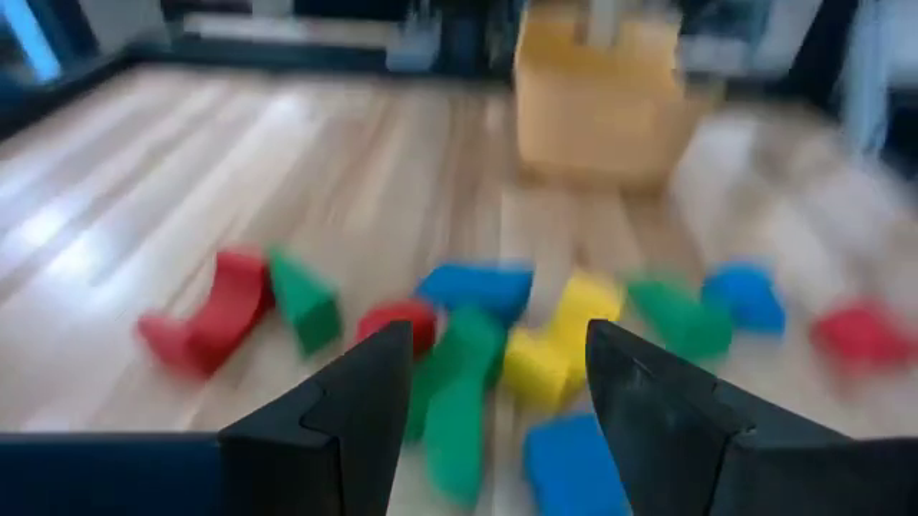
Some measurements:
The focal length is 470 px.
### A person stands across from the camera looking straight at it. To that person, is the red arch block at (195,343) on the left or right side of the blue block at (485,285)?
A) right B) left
A) right

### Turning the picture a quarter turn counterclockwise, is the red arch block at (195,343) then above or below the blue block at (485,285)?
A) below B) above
A) below

